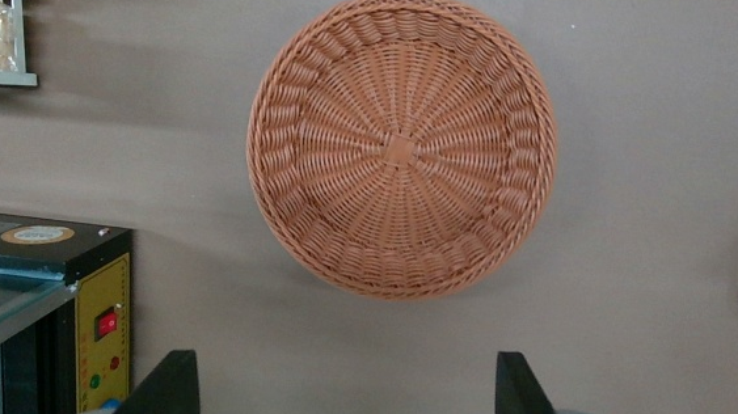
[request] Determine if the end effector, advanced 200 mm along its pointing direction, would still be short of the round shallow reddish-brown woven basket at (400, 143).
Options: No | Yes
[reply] Yes
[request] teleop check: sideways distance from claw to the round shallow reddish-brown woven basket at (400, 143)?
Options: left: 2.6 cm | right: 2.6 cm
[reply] right: 2.6 cm
